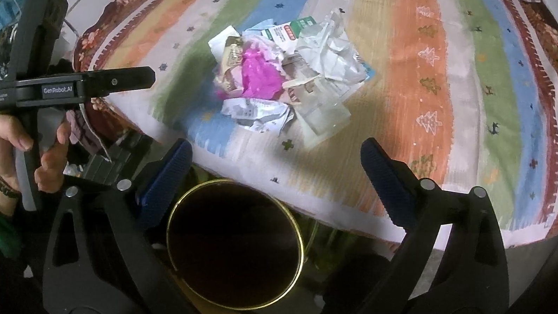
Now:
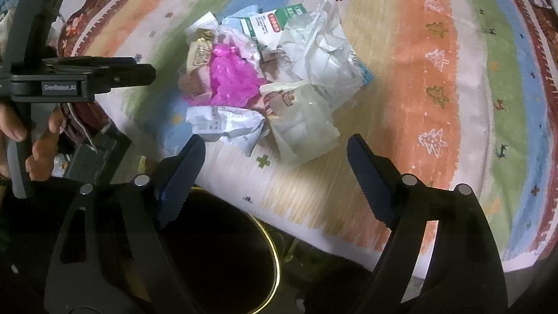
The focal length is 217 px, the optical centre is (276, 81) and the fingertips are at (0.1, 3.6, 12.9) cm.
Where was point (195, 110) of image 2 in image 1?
[231, 101]
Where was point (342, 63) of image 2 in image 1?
[348, 61]
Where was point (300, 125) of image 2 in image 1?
[319, 109]
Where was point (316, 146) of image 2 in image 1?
[332, 126]
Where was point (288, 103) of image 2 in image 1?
[309, 90]
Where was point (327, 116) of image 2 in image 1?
[339, 103]
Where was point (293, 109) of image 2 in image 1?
[312, 96]
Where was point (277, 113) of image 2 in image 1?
[300, 100]
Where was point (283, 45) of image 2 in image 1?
[299, 50]
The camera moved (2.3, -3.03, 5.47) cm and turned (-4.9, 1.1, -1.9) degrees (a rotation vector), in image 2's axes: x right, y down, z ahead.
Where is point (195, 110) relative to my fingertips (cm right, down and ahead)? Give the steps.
Match in image 1: (231, 101)
Lens distortion: too large to triangulate
Depth: about 21.6 cm
Right of the camera: about -8.5 cm
Down from the camera: about 3.0 cm
Offset = (right, down, depth) - fingertips = (-8.5, 3.0, 21.6) - (0.1, 3.6, 12.9) = (-8.6, -0.6, 8.7) cm
Is that point where the fingertips would close? no
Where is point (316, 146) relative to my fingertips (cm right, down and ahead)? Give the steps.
Match in image 1: (332, 126)
Lens distortion: small
With the camera's turn undone = (332, 126) rotated by (4.9, -1.1, 1.9) degrees = (326, 108)
Parallax in y = 108 - 146 = -38 px
Pixels from centre = 108 - 81 = 27 px
Depth = (focal length * move down - pixels from centre * move ahead) / parallax = (217 * (-3.03) - 27 * 5.47) / (-38) = (-657.51 - 147.69) / (-38) = -805.2 / (-38) = 21.2 cm
Right of the camera: about 4.1 cm
Down from the camera: about 6.7 cm
Offset = (right, down, depth) - fingertips = (4.1, 6.7, 21.2) - (0.1, 3.6, 12.9) = (4.0, 3.1, 8.3) cm
Is that point where the fingertips would close? no
